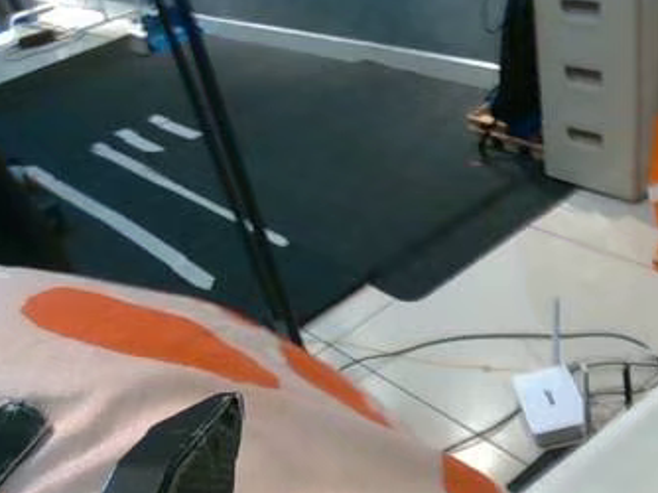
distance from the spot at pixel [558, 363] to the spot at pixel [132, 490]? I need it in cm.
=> Roughly 116.3 cm.
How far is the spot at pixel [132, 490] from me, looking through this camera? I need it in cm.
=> About 8.4 cm.
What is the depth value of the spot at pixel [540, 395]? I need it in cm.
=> 112.1 cm or so.
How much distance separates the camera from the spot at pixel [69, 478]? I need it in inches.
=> Close to 5.8 in.
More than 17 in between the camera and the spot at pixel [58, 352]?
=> No
